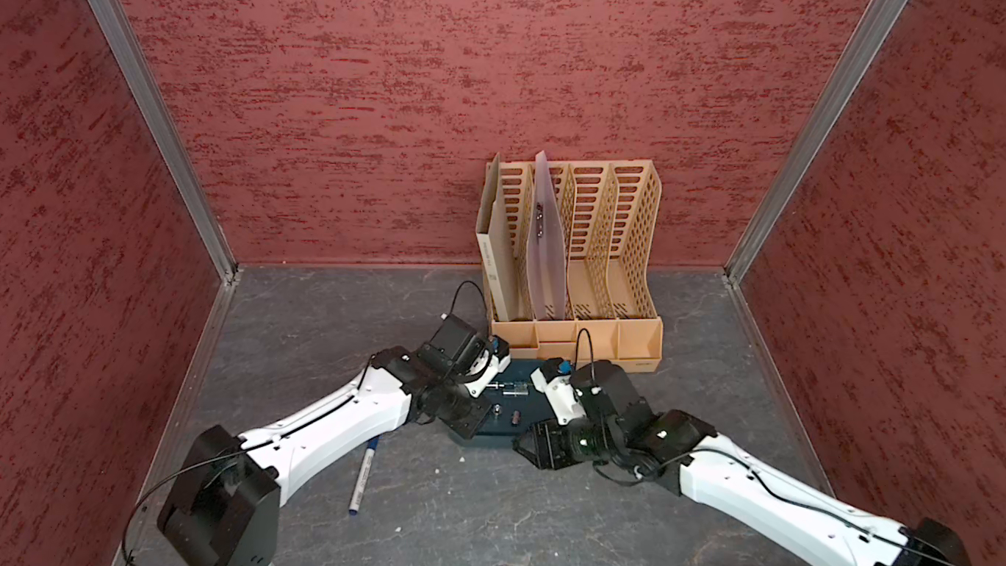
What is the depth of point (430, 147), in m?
1.02
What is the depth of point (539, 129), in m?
0.99
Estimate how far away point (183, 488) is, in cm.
46.7
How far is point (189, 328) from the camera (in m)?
1.11
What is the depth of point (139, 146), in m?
0.94
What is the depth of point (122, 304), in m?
0.89
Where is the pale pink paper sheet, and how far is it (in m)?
(545, 241), 1.171 m
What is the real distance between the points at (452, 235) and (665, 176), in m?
0.46
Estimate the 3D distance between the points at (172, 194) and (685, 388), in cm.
107.8
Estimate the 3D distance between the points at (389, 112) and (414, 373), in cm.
56.9
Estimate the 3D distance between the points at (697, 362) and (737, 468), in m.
0.59
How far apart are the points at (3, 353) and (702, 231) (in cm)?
125.5
